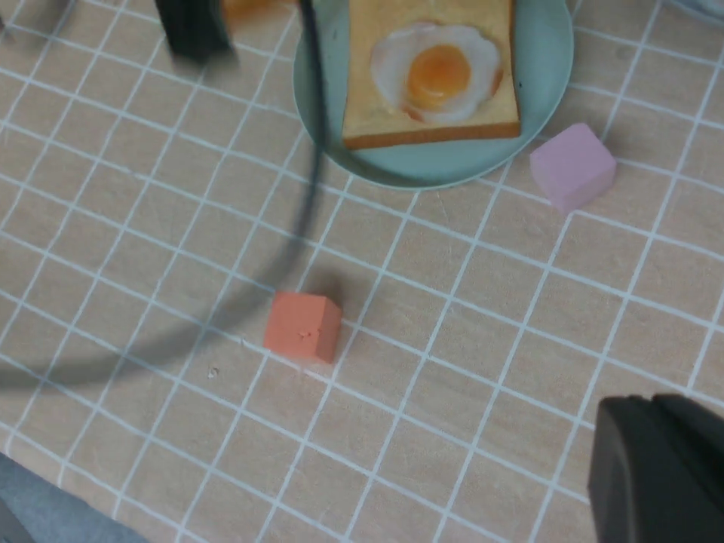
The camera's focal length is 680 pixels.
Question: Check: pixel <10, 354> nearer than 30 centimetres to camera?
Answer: No.

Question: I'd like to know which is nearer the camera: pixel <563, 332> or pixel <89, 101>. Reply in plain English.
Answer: Of pixel <89, 101> and pixel <563, 332>, the one nearer the lens is pixel <563, 332>.

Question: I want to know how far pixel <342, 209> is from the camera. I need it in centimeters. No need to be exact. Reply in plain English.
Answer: In this image, the depth of pixel <342, 209> is roughly 48 centimetres.

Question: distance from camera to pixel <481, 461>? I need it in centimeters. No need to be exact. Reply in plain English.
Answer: The z-distance from the camera to pixel <481, 461> is 41 centimetres.

